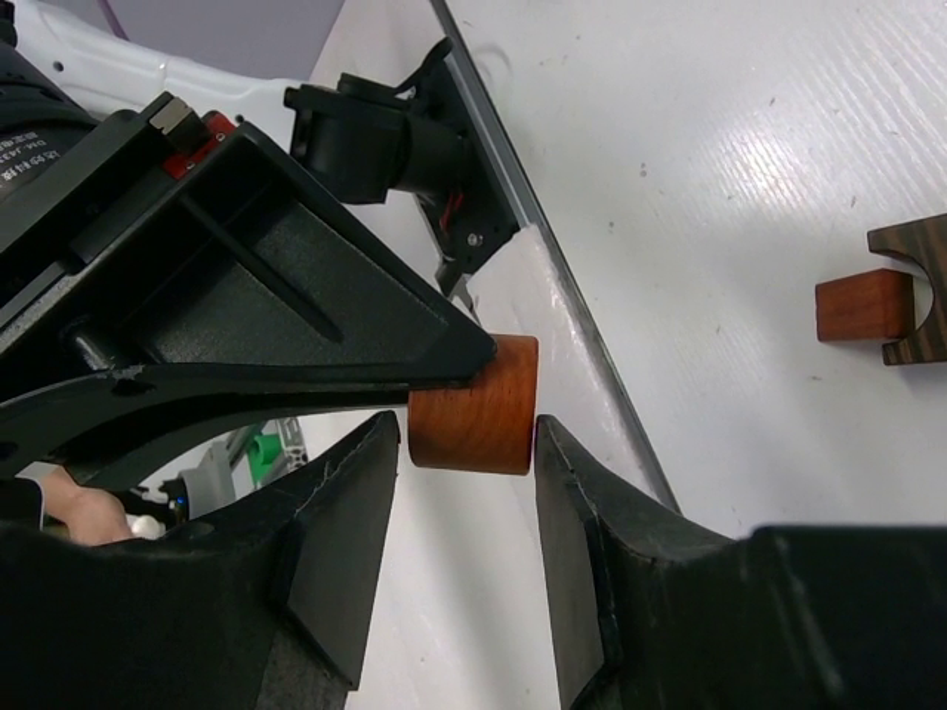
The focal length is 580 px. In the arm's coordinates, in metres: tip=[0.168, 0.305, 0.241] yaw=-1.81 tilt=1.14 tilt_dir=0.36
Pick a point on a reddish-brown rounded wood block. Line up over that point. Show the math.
Reddish-brown rounded wood block: pixel (471, 403)
Spot straight below the gripper: (464, 424)
Error right in the image ≈ 0.009 m
Error up in the image ≈ 0.007 m
Image right, in the arm's axes = (cos(yaw), sin(yaw)) = (cos(-1.81), sin(-1.81)) = (-0.237, -0.972)
Image up, in the arm's axes = (-sin(yaw), cos(yaw)) = (0.972, -0.237)
Move = error right · image right + error up · image up = 0.009 · (-0.237, -0.972) + 0.007 · (0.972, -0.237) = (0.005, -0.010) m
Goal = tip + move = (0.168, 0.305) + (0.005, -0.010) = (0.173, 0.295) m
Distance to move = √(0.005² + (-0.010)²) = 0.011 m
Lined up before moving (within 0.02 m)? 0.011 < 0.02, so yes
